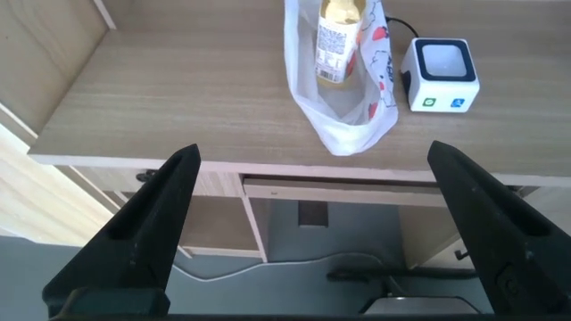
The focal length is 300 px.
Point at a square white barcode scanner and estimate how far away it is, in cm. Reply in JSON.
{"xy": [441, 83], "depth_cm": 46.6}
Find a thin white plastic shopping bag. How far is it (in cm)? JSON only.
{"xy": [351, 114], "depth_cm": 50.1}
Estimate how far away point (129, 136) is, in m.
0.481
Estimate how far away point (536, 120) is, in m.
0.501
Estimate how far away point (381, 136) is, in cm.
48.2
